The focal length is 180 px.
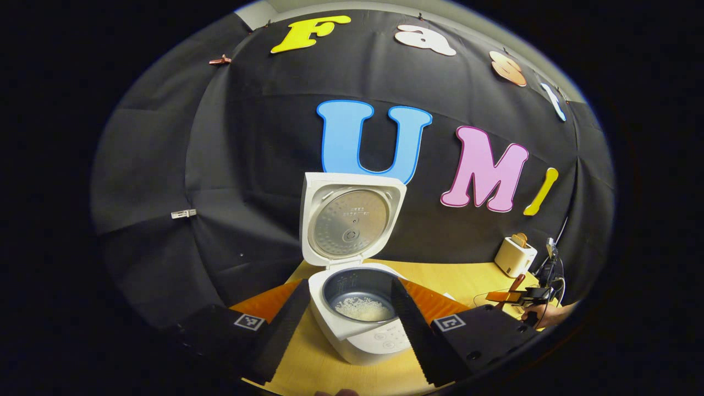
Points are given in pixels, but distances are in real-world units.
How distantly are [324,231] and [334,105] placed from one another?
0.40m

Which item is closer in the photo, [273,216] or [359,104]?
[359,104]

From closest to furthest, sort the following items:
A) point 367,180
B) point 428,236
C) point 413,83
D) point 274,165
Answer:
point 367,180 < point 413,83 < point 274,165 < point 428,236

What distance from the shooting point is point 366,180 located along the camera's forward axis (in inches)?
14.07

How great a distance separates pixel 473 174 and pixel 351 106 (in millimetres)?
461

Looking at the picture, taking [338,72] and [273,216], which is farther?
[273,216]

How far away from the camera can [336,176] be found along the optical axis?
33.0 centimetres

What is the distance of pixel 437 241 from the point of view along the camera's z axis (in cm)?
64.0

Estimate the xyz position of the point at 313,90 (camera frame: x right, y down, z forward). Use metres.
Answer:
(-0.116, -0.385, 0.426)

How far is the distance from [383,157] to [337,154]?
13.4cm

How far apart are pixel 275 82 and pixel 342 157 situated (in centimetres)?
38.3

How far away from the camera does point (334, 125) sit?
46.8cm

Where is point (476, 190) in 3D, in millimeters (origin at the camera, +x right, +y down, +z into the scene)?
(438, -48, 506)

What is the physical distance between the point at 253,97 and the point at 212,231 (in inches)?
23.08

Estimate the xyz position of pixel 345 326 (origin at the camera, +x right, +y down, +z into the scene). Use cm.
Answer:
(-1.1, 24.2, 23.1)

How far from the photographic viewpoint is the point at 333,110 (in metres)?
0.45

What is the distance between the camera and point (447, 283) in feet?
1.93

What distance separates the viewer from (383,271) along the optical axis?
43.7 cm

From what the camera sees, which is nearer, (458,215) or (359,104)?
(359,104)

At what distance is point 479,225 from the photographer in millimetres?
580

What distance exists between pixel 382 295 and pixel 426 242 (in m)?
0.32

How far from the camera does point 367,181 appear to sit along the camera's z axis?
0.36 m

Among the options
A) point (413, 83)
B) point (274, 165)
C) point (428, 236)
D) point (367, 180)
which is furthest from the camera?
point (428, 236)
